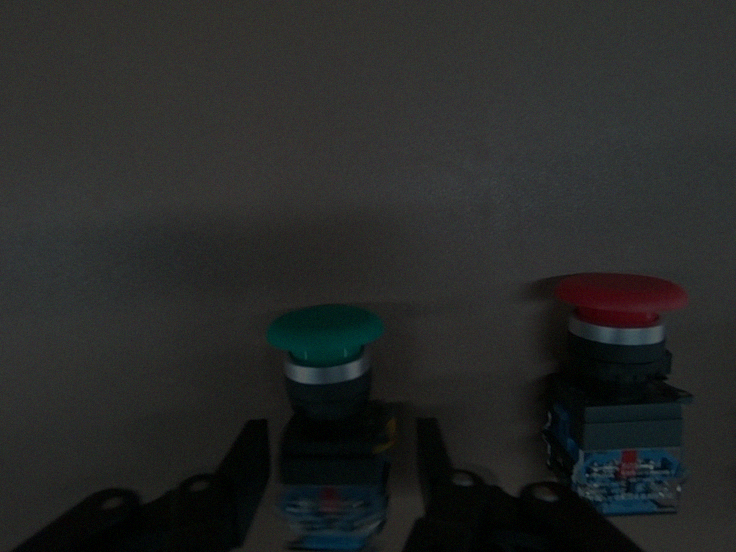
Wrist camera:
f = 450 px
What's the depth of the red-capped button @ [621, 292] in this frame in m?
From the viewpoint of this photo, the red-capped button @ [621, 292] is 0.139 meters away.
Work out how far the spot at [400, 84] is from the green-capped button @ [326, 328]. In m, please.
The direct distance between the spot at [400, 84] and the green-capped button @ [326, 328] works out to 0.088 meters.
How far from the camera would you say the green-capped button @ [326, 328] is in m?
The distance between the lens and the green-capped button @ [326, 328] is 0.142 meters.
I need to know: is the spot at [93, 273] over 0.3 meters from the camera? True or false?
False
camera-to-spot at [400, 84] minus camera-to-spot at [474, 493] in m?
Compared with the spot at [474, 493], the spot at [400, 84] is farther from the lens by 0.046 meters.
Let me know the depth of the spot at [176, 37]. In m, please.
In this image, the depth of the spot at [176, 37] is roughly 0.153 meters.
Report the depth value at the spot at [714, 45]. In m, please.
Along the camera's viewing axis, the spot at [714, 45] is 0.152 meters out.
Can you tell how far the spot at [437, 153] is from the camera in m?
The z-distance from the camera to the spot at [437, 153] is 0.157 meters.
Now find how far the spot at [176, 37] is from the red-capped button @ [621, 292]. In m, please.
Straight-line distance, the red-capped button @ [621, 292] to the spot at [176, 37]: 0.171 meters.
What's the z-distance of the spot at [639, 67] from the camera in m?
The range from the camera to the spot at [639, 67] is 0.153 meters.
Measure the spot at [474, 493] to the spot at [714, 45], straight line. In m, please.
Measured point to point, the spot at [474, 493] and the spot at [714, 45] are 0.168 meters apart.
